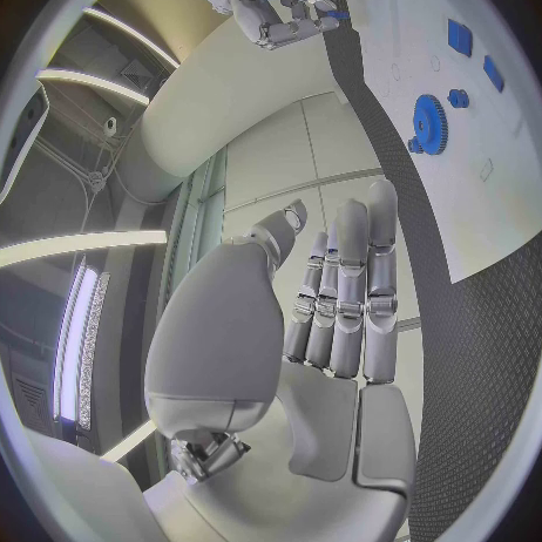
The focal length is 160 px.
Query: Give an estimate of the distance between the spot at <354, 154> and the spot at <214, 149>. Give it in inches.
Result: 50.7 in
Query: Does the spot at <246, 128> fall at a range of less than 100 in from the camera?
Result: Yes
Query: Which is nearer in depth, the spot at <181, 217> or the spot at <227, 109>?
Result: The spot at <227, 109>
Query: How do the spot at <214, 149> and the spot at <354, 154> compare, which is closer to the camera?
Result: The spot at <354, 154>
